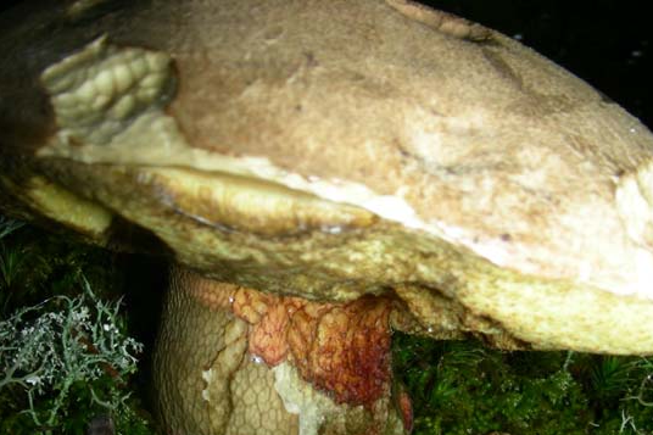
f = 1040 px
> For this image, determine the depth of the mushroom stem at pixel [280, 384].
Approximately 213 millimeters
> For this image, determine the depth of the pale grey lichen at pixel [55, 352].
Approximately 231 millimeters
> Estimate the distance that separates the mushroom stem at pixel [280, 384] and the pale grey lichen at pixel [55, 352].
Approximately 54 millimeters
